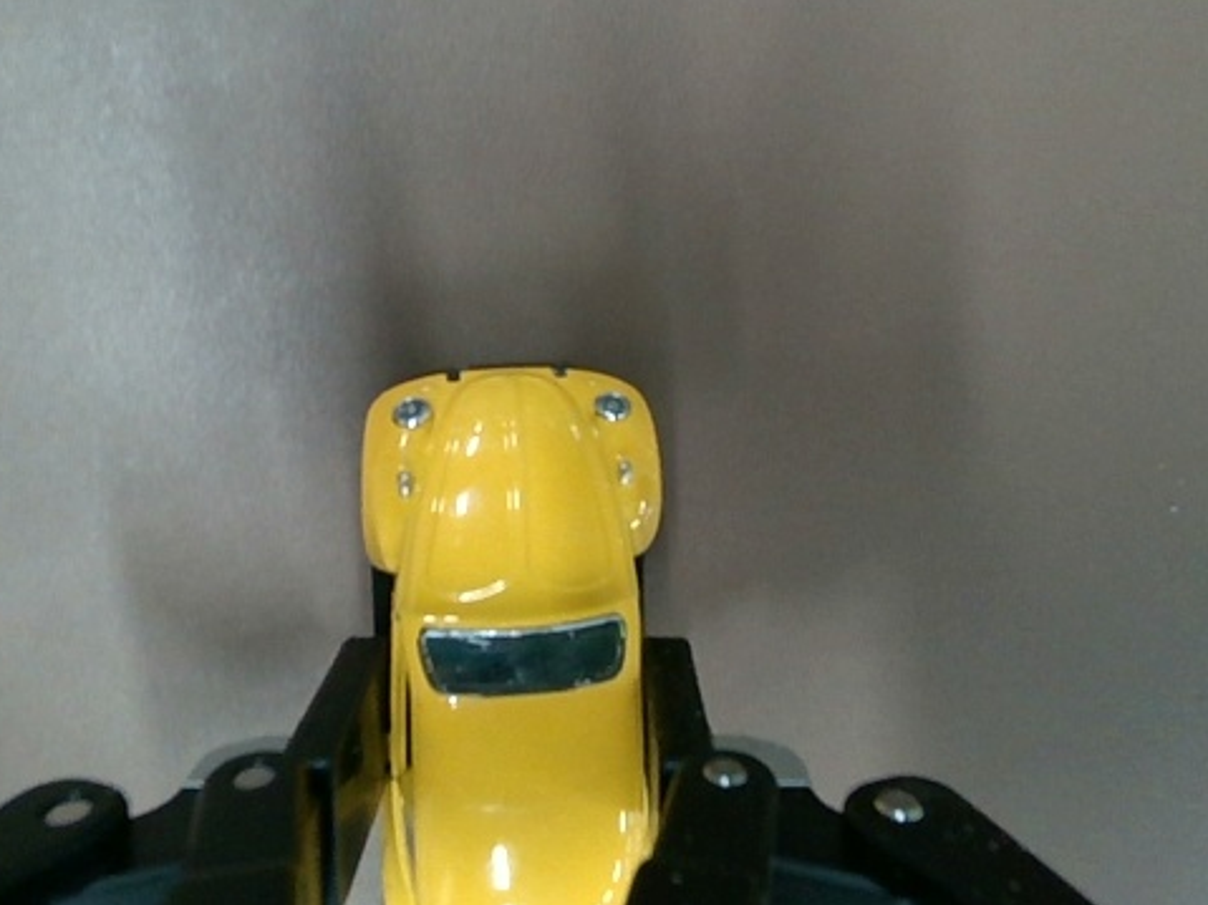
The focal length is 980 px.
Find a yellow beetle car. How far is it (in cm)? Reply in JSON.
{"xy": [508, 480], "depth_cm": 14.3}
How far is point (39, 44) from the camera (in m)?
0.149
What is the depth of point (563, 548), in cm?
14.3
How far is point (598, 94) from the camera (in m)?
0.164
